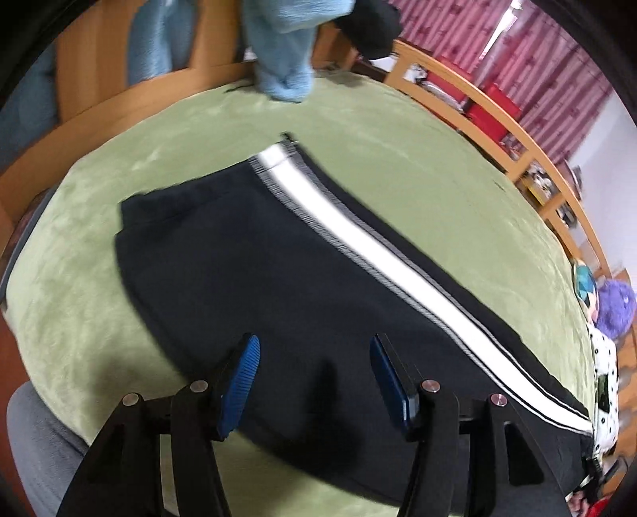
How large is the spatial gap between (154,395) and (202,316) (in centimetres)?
6.6

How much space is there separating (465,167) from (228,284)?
748mm

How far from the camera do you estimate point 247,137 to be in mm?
295

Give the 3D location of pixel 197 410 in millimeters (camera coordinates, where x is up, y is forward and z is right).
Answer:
(-42, 62, -37)

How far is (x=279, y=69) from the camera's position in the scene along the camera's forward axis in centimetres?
36.6

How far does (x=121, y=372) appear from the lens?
11.6 cm

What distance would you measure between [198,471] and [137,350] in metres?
0.130

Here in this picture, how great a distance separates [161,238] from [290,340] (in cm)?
13.0

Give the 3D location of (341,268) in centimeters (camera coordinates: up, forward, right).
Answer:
(0.7, 20.9, 2.3)

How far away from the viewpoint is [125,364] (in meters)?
0.121

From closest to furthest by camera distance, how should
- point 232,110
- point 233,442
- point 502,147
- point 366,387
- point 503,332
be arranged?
point 233,442, point 366,387, point 503,332, point 232,110, point 502,147

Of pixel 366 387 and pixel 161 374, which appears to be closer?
pixel 161 374

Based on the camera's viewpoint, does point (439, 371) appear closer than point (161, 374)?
No

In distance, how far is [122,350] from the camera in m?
0.125

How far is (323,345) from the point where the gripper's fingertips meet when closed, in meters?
0.042

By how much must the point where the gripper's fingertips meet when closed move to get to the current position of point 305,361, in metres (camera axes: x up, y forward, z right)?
(-0.023, 0.029, -0.006)

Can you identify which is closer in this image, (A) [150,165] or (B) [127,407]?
(B) [127,407]

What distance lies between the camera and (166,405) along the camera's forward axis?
0.216ft

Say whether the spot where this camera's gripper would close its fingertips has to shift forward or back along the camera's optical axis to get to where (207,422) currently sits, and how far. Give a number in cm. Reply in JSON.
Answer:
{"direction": "back", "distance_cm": 7.0}

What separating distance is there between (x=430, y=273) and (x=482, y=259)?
19.4 cm

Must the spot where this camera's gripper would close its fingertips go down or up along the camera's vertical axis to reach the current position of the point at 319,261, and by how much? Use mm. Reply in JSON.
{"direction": "up", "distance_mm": 47}

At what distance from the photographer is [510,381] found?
8.34 inches

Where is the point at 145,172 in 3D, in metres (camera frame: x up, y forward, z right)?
(0.114, 0.203, -0.185)

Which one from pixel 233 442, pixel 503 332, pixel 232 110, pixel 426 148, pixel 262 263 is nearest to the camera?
pixel 233 442

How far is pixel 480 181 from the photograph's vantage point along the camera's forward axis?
0.583 meters

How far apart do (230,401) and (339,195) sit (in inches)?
8.92

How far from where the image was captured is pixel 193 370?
13.6 cm
